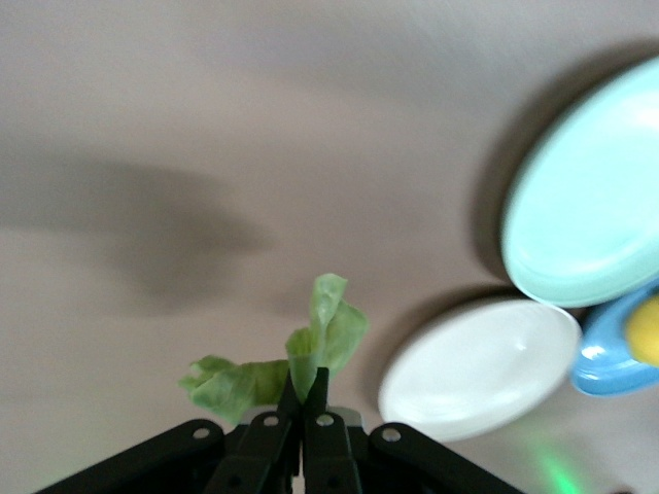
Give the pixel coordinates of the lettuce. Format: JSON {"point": [327, 329]}
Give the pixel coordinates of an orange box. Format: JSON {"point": null}
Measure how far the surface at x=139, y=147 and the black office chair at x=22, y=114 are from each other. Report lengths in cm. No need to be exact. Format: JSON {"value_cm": null}
